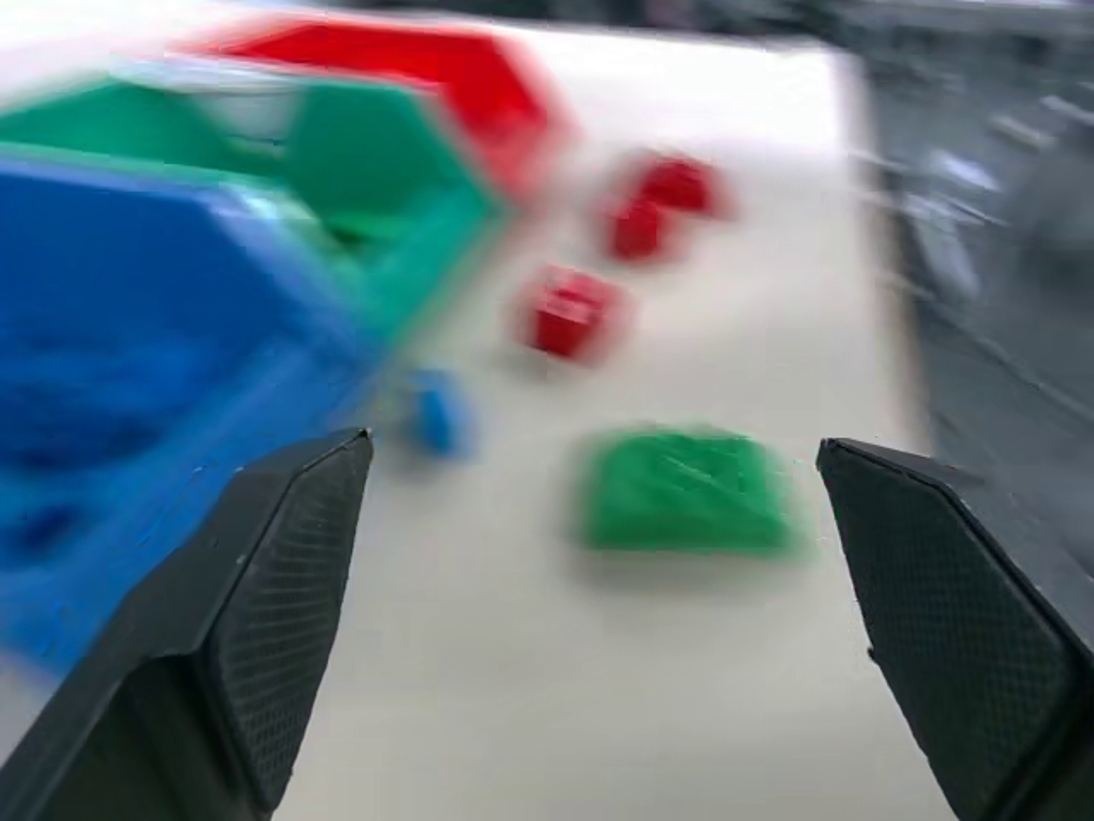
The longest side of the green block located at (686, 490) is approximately 2.4 inches.
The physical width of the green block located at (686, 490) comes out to 1.5 inches.
